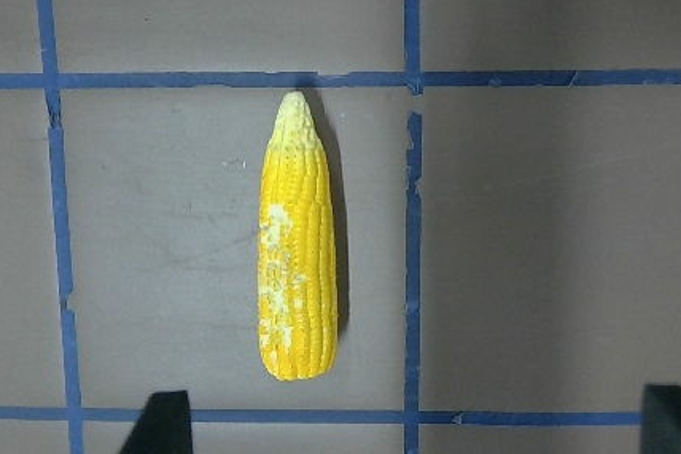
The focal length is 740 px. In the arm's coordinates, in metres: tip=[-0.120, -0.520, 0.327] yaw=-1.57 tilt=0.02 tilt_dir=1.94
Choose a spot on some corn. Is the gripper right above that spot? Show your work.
Corn: at (296, 289)
Spot straight below the gripper: (384, 168)
Error right in the picture ~ -0.056 m
Error up in the picture ~ -0.068 m
Picture right, in the arm's axes = (cos(yaw), sin(yaw)) = (cos(-1.57), sin(-1.57)) = (0.001, -1.000)
Picture up, in the arm's axes = (-sin(yaw), cos(yaw)) = (1.000, 0.001)
Move = error right * picture right + error up * picture up = -0.056 * (0.001, -1.000) + (-0.068) * (1.000, 0.001) = (-0.068, 0.056) m
New position = tip + move = (-0.120, -0.520) + (-0.068, 0.056) = (-0.188, -0.464) m
Length of the move = sqrt((-0.068)**2 + 0.056**2) = 0.088 m
Lined up (within 0.02 m)? 0.088 >= 0.02, so no
